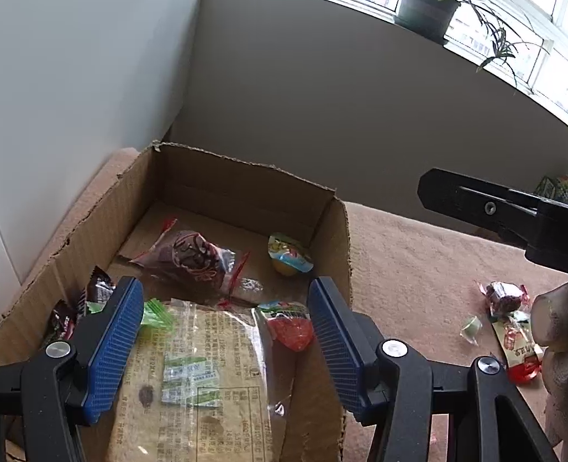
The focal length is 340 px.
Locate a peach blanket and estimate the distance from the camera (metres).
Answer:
(415,269), 0.343 metres

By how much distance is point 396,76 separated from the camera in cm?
68.8

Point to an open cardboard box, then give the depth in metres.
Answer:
[334, 247], 0.260 metres

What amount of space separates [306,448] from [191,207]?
0.729ft

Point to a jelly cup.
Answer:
(290, 254)

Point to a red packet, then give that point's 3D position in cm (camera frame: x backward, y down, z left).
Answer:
[290, 330], at (-22.0, 6.6, -0.6)

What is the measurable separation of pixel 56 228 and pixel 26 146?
0.099m

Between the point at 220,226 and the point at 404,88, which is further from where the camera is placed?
the point at 404,88

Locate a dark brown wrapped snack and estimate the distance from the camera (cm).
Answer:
(191, 254), 22.4 cm

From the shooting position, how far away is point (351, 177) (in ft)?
2.855

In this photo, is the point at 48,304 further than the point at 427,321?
No

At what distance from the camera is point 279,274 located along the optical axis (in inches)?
11.06

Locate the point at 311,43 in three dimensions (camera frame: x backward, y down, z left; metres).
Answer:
(-0.643, -0.392, -0.071)

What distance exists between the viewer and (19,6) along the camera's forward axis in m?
0.113

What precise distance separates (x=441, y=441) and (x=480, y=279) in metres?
0.221

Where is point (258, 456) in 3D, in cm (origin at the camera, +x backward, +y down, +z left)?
(-14.1, 11.1, 0.7)

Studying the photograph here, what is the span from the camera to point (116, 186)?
0.212 meters

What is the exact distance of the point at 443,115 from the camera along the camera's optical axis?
75.1cm

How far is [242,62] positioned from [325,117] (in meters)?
0.228

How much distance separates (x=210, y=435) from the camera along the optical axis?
143mm

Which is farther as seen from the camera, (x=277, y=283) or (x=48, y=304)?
(x=277, y=283)

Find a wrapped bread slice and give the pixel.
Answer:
(188,402)

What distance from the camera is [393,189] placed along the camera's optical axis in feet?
2.939
